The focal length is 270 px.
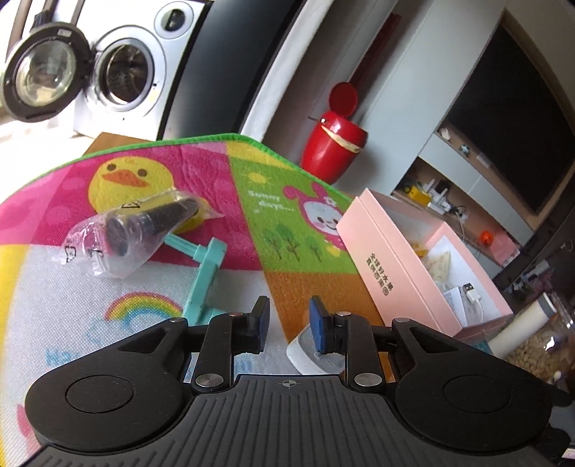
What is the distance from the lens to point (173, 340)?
7.9 centimetres

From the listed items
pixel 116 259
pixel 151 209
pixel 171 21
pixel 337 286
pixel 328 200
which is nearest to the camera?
pixel 116 259

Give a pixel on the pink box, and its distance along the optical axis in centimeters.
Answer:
(395, 265), 24.3 centimeters

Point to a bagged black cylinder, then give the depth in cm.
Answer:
(144,226), 15.8 cm

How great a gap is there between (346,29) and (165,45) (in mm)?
851

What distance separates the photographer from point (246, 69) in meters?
0.951

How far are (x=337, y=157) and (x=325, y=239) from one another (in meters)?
0.965

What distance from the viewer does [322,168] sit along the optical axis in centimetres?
124.4

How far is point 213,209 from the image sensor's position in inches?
10.22

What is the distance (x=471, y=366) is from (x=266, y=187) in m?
0.310

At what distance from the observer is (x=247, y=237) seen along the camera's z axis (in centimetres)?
25.2

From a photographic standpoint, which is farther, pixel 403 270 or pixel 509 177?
pixel 509 177

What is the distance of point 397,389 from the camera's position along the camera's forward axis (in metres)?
0.056

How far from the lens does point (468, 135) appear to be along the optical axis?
151.4 cm

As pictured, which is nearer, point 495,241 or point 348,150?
point 348,150

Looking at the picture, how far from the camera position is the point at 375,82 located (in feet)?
4.641

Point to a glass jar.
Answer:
(535, 345)

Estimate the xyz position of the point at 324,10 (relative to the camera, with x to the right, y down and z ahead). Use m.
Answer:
(0.145, -0.899, 0.781)

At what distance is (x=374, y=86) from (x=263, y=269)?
1.628 metres

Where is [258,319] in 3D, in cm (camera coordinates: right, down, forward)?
(-1.2, 3.2, 10.2)

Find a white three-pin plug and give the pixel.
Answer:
[309, 354]

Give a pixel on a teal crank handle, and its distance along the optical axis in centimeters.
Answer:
(205, 276), 16.6 centimeters
